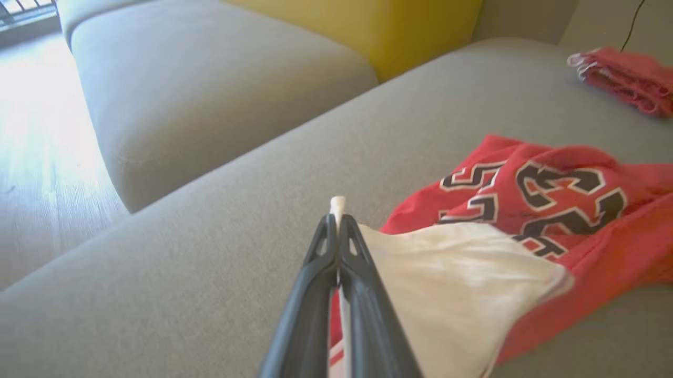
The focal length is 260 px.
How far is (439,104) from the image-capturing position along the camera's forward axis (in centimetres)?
32.8

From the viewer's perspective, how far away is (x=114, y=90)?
48.0cm

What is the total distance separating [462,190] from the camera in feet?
0.647

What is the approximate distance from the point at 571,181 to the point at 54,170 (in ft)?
4.639

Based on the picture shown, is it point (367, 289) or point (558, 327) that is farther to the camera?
point (558, 327)

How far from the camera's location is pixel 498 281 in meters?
0.134

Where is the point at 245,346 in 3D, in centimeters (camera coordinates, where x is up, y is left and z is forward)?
(-9.7, 6.0, 16.6)

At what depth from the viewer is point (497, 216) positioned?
173 mm

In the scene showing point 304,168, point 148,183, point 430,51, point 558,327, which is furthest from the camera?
point 430,51

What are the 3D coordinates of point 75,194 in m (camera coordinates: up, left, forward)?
(0.016, 0.857, 0.809)

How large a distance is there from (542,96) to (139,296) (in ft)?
1.623

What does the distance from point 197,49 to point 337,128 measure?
0.465 meters

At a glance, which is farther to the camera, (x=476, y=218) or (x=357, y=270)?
(x=476, y=218)

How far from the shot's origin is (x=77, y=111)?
1158mm

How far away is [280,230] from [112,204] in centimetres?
84.6

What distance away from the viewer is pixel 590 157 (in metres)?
0.194

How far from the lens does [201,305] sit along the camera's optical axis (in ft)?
0.609

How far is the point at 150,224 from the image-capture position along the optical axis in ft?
0.807

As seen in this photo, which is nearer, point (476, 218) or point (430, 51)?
point (476, 218)

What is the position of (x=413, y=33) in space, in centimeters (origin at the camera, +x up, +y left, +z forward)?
(37.4, -17.3, 56.8)

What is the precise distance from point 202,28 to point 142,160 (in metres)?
0.482

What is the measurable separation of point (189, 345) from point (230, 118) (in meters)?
0.353

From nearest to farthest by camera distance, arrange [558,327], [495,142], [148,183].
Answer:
[558,327], [495,142], [148,183]
